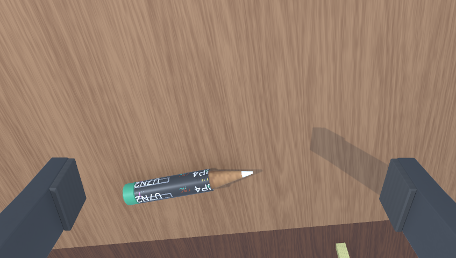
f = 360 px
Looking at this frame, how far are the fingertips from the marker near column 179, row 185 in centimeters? 17.1 cm
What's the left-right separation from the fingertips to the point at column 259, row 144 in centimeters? Right 2.3 cm
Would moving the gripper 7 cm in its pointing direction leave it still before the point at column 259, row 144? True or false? True
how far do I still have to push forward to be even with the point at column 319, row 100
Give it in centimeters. 13.6 cm
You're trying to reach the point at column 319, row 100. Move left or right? Right
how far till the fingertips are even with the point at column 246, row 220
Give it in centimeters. 13.9 cm
